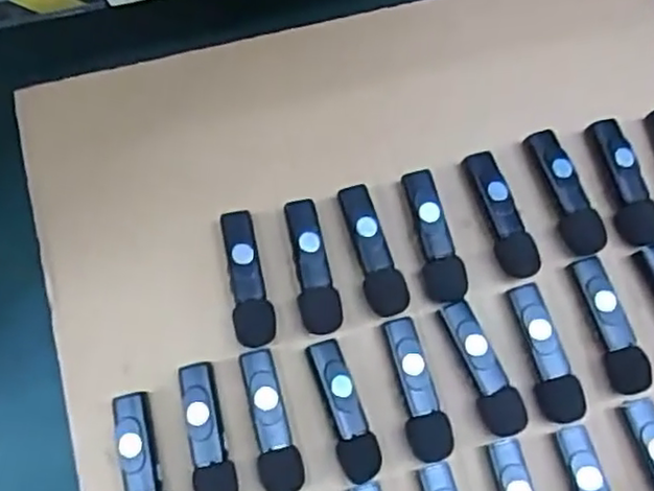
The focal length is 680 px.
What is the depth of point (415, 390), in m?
0.31
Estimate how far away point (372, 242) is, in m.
0.32
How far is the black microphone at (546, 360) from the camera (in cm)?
31.9
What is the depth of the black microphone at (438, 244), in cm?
33.3
